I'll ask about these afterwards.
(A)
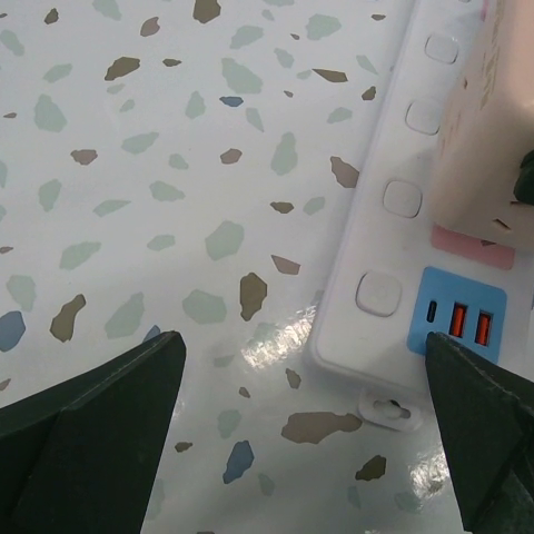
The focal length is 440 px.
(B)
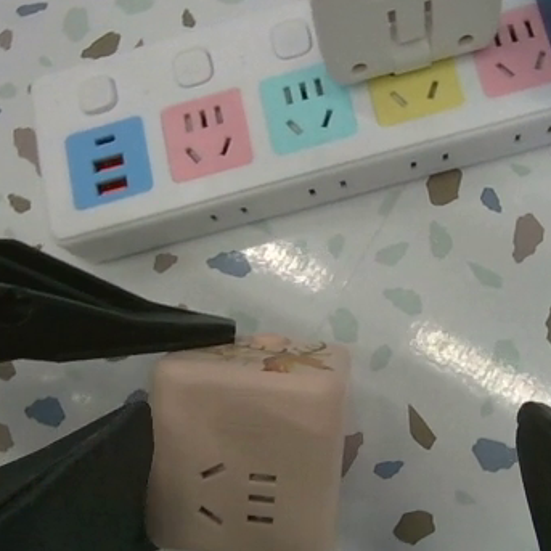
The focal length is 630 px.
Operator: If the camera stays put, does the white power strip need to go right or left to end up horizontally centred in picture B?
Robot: right
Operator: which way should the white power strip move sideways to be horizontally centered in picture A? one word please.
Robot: left
